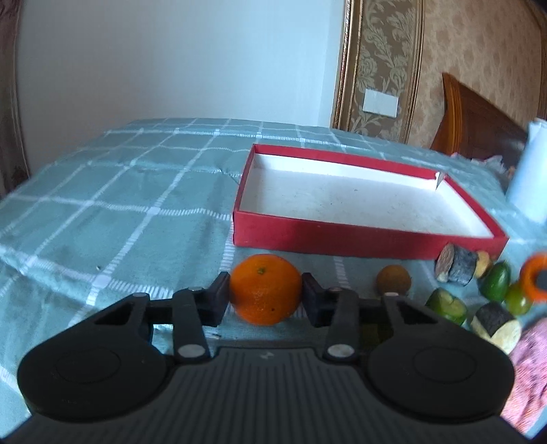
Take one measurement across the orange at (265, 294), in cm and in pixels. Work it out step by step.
Physical size ≈ 4.1 cm
Endpoints: (265, 253), (265, 325)
Size in pixels = 325 − 253 = 72 px
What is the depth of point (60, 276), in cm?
14.7
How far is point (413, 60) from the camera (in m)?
0.781
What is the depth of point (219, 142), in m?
0.455
